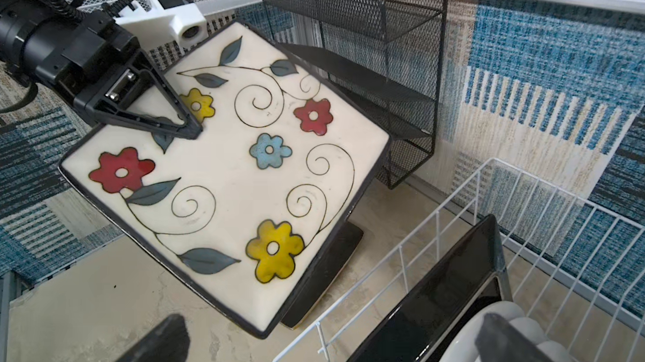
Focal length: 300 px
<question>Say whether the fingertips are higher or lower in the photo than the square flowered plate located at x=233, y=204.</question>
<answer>In the photo, the fingertips appear lower than the square flowered plate located at x=233, y=204.</answer>
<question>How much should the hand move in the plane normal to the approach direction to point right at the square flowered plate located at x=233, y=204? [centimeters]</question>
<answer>Move 9.1 cm to the left and 5.9 cm down.</answer>
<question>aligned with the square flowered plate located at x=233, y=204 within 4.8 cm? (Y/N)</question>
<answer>N</answer>
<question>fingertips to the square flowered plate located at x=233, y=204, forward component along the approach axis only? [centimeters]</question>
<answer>I'd say 16.0 cm.</answer>
